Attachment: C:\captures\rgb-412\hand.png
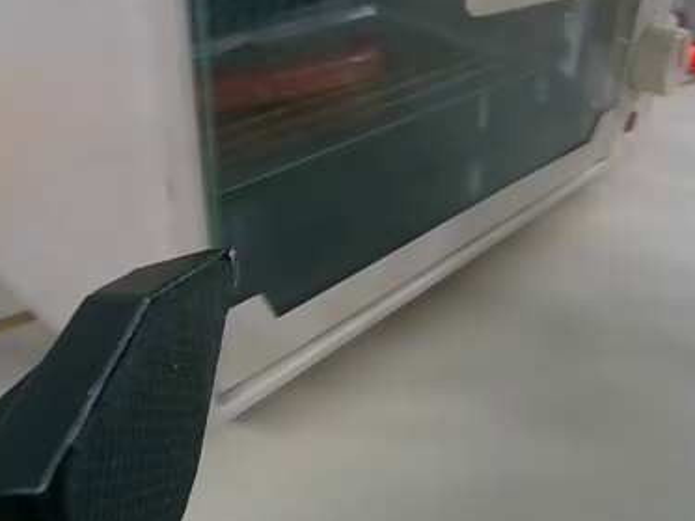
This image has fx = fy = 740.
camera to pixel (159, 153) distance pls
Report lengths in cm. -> About 19.4 cm
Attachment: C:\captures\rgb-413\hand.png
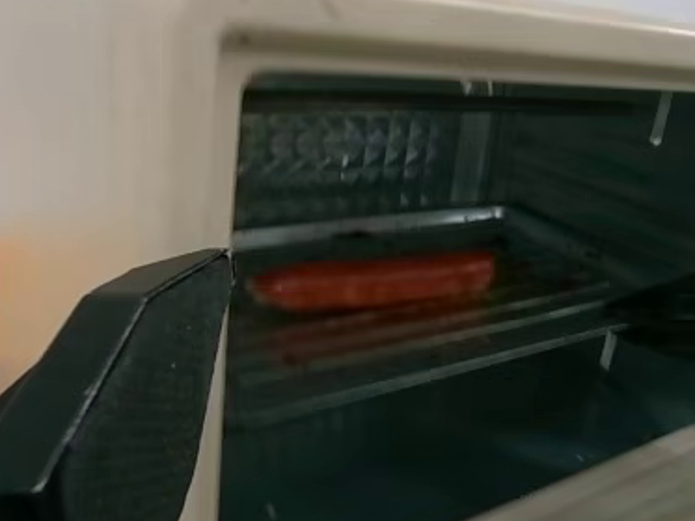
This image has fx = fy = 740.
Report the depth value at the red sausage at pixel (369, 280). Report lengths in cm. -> About 35.8 cm
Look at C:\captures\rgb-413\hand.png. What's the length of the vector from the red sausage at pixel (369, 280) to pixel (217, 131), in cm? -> About 21.3 cm
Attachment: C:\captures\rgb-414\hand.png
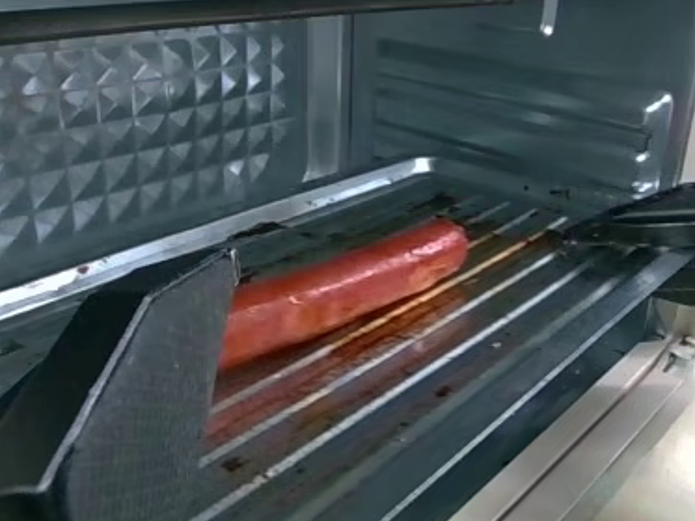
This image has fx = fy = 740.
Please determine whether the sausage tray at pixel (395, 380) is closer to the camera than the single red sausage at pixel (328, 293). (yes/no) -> Yes
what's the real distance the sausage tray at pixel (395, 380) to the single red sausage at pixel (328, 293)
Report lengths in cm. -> About 4.7 cm
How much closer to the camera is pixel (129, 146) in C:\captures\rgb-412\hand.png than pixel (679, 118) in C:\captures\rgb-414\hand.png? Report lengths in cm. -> 8.3 cm
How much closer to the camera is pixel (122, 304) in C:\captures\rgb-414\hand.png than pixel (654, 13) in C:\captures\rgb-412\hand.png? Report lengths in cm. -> 28.7 cm
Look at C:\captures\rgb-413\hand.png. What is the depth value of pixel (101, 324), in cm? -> About 7.5 cm
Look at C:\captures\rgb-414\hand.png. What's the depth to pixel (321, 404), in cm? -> About 20.5 cm
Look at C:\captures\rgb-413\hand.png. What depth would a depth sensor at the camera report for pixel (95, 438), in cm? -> About 6.6 cm
